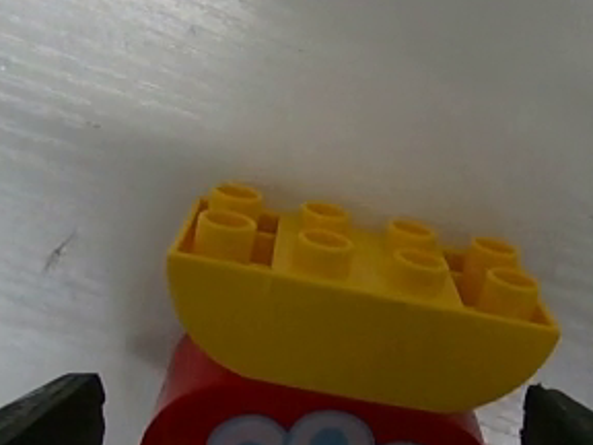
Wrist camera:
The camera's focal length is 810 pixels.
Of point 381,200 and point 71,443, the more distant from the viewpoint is point 381,200.
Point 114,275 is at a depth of 0.160 m.
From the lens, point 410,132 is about 0.150 m away.
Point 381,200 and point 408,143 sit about 0.012 m from each other.
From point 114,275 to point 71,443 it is 0.038 m.
